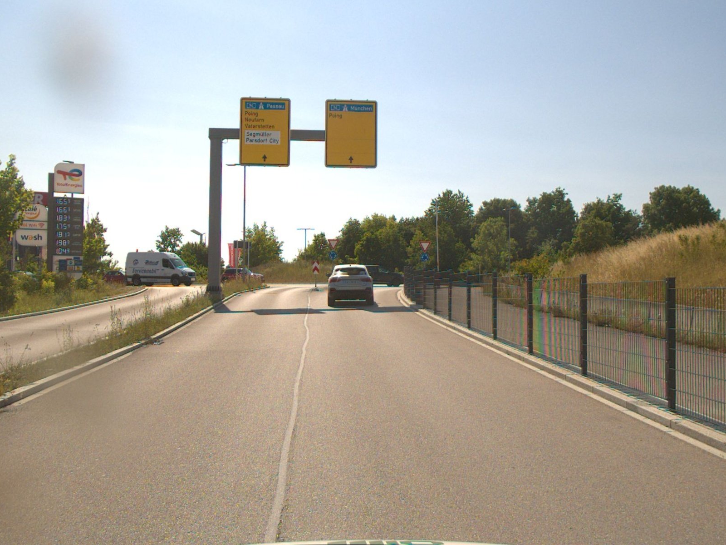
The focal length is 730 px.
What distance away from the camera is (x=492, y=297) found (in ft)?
51.3

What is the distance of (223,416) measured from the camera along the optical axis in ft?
25.3

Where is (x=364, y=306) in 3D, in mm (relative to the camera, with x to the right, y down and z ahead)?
(56, 1241, 27877)

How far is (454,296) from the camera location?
783 inches

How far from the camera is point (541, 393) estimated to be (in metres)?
9.06

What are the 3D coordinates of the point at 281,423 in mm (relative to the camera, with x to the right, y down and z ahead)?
(-814, 1438, 7314)

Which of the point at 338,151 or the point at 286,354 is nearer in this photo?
the point at 286,354

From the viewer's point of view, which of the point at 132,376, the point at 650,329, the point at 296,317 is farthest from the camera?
the point at 296,317

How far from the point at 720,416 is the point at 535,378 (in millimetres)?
2812

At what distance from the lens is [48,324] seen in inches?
766

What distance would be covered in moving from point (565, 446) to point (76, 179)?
1293 inches

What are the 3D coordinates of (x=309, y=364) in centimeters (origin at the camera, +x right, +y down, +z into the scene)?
(-88, 142, 1191)

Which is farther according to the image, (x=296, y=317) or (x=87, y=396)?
(x=296, y=317)

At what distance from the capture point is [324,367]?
1148 cm

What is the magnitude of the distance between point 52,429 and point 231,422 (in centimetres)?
174

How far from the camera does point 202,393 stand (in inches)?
358

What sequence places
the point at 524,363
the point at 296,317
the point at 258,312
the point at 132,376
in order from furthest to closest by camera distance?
the point at 258,312 > the point at 296,317 > the point at 524,363 > the point at 132,376

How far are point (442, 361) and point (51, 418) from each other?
21.3 ft

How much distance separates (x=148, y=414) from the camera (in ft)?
25.7

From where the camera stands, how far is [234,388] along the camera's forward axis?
9553 mm

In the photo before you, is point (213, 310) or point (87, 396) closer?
point (87, 396)

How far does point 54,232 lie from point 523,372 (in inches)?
1148

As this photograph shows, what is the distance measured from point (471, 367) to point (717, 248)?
20822 mm
